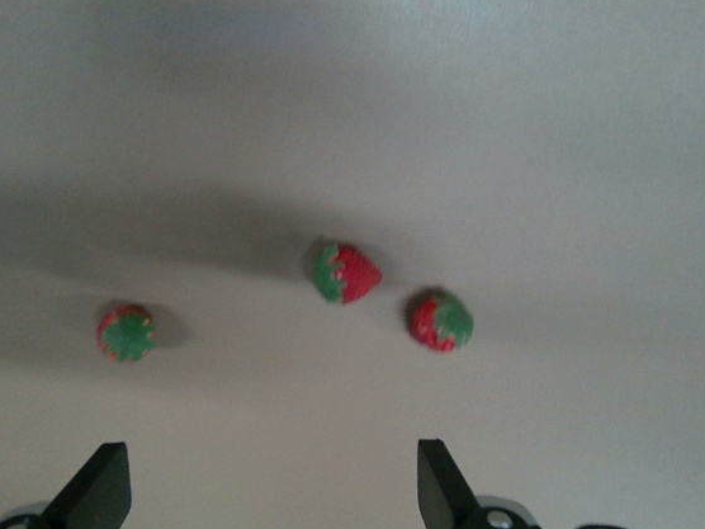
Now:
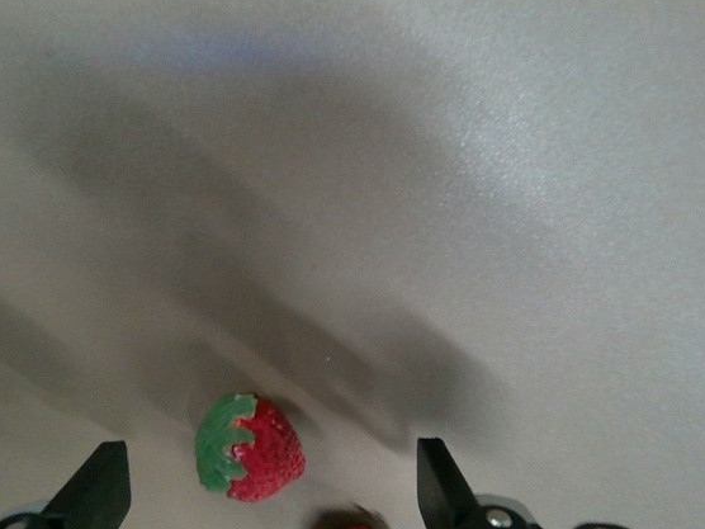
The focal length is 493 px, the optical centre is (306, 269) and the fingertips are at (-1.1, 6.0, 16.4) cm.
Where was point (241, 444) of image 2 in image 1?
[338, 270]
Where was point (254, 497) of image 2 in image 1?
[361, 299]
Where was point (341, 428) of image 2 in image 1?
[398, 247]
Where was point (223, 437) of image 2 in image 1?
[328, 270]
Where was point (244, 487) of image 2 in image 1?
[353, 295]
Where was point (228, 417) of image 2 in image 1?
[328, 263]
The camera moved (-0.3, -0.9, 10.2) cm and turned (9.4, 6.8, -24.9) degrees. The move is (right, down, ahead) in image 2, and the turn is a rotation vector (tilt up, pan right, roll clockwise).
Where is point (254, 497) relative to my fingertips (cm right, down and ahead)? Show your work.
In image 1: (361, 299)
Lens distortion: small
Corrected for the turn = (361, 299) rotated by (-9.4, -6.8, 24.9) degrees = (269, 387)
Parallax in y = 387 - 497 = -110 px
Pixels from centre = 387 - 269 = 118 px
Depth = (focal length · move down - pixels from centre · move ahead) / parallax = (493 · (-0.9) - 118 · 10.2) / (-110) = (-443.7 - 1203.6) / (-110) = -1647.3 / (-110) = 15.0 cm
Right of the camera = (x - centre x) · depth / focal length = (254 - 306) · 15.0 / 493 = -1.6 cm
Down from the camera = (y - centre y) · depth / focal length = (497 - 269) · 15.0 / 493 = 6.9 cm
From the fingertips = (right, down, depth) - fingertips = (-1.6, 6.9, 15.0) - (-1.1, 6.0, 16.4) = (-0.5, 0.9, -1.4) cm
Between the fingers? yes
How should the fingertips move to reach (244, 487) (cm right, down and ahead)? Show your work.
In image 1: (353, 295)
Lens distortion: small
Corrected for the turn = (353, 295) rotated by (-9.4, -6.8, 24.9) degrees = (263, 380)
Parallax in y = 380 - 487 = -107 px
Pixels from centre = 380 - 269 = 111 px
Depth = (focal length · move down - pixels from centre · move ahead) / parallax = (493 · (-0.9) - 111 · 10.2) / (-107) = (-443.7 - 1132.2) / (-107) = -1575.9 / (-107) = 14.7 cm
Right of the camera = (x - centre x) · depth / focal length = (244 - 306) · 14.7 / 493 = -1.8 cm
Down from the camera = (y - centre y) · depth / focal length = (487 - 269) · 14.7 / 493 = 6.5 cm
From the fingertips = (right, down, depth) - fingertips = (-1.8, 6.5, 14.7) - (-1.1, 6.0, 16.4) = (-0.7, 0.5, -1.7) cm
Between the fingers? yes
